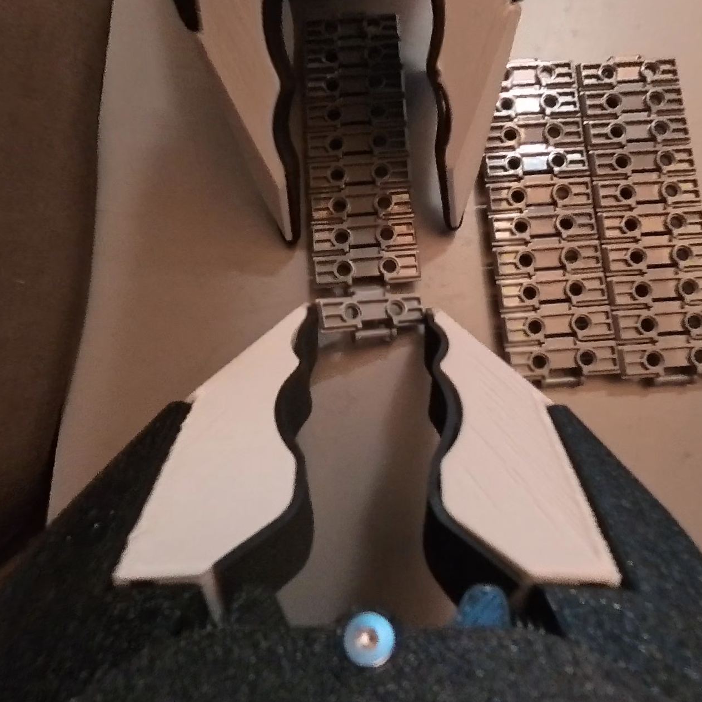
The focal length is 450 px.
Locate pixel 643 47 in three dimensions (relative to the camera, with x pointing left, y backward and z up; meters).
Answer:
(-0.116, -0.173, 0.120)

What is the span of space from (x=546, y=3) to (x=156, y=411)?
22.0 cm

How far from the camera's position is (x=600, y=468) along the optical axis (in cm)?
7.6

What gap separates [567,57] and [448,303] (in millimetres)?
112

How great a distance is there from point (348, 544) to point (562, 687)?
0.361 ft

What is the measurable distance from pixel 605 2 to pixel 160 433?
0.23 m

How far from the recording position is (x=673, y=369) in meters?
0.15

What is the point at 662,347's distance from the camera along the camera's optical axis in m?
0.15

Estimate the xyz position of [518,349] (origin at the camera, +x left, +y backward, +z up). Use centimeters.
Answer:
(-5.7, -15.0, 0.0)

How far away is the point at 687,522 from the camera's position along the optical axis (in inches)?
5.64

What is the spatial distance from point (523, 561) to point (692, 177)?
0.16 metres

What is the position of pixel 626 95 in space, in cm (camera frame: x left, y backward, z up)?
(-10.3, -16.3, 9.5)

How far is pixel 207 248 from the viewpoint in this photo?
0.17m

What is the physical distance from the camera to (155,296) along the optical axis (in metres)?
0.17

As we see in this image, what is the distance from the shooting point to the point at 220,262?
0.558ft

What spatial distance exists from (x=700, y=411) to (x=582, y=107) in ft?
0.39

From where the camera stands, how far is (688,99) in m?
0.17

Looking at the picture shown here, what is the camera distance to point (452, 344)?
113 mm
